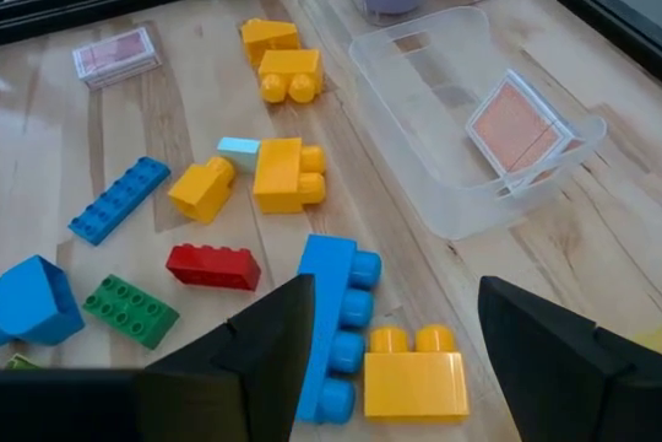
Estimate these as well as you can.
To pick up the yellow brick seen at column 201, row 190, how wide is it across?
I'd estimate 4 centimetres.
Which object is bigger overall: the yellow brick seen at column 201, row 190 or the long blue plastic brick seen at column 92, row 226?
Looks like the long blue plastic brick.
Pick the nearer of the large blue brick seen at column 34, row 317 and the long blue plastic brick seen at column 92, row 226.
The large blue brick is closer to the camera.
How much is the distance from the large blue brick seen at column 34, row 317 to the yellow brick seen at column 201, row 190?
They're about 15 centimetres apart.
